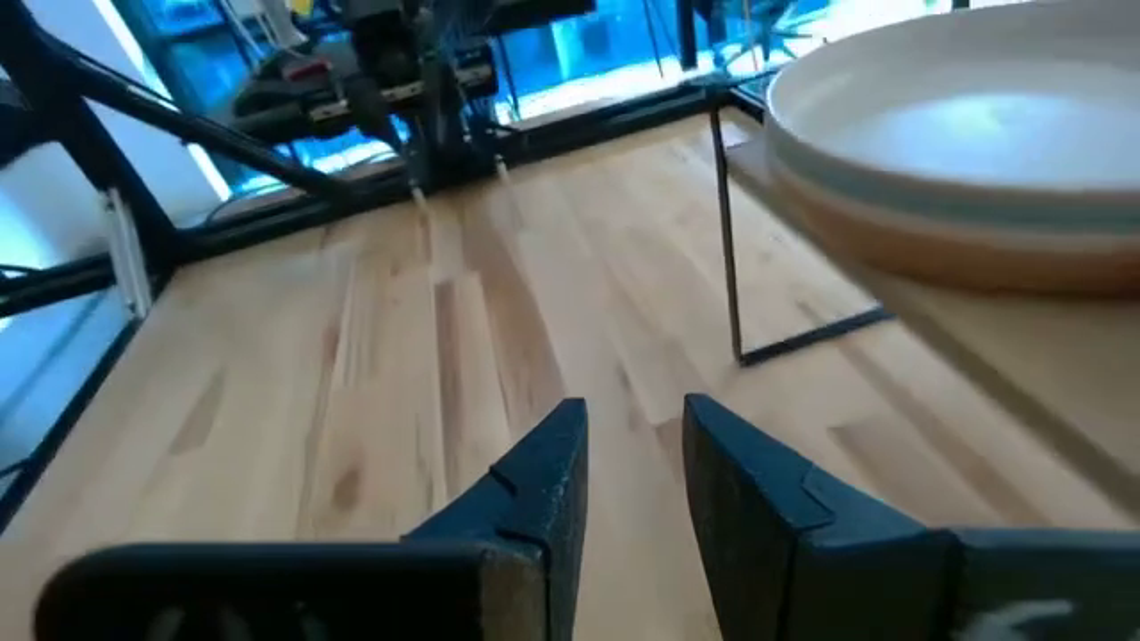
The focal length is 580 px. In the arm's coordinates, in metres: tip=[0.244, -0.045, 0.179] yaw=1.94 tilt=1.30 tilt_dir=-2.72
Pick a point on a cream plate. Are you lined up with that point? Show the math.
Cream plate: pixel (964, 123)
Going straight down, the gripper lands: below the picture
Gap right in the picture ≈ 0.147 m
Gap up in the picture ≈ 0.165 m
Picture right, in the arm's axes = (cos(yaw), sin(yaw)) = (cos(1.94), sin(1.94)) = (-0.361, 0.933)
Picture up, in the arm's axes = (-sin(yaw), cos(yaw)) = (-0.933, -0.361)
Move = gap right × picture right + gap up × picture up = 0.147 × (-0.361, 0.933) + 0.165 × (-0.933, -0.361) = (-0.207, 0.078) m
New position = tip + move = (0.244, -0.045) + (-0.207, 0.078) = (0.037, 0.033) m
Length of the move = √((-0.207)² + 0.078²) = 0.221 m
Lined up (within 0.02 m)? 0.221 ≥ 0.02, so no
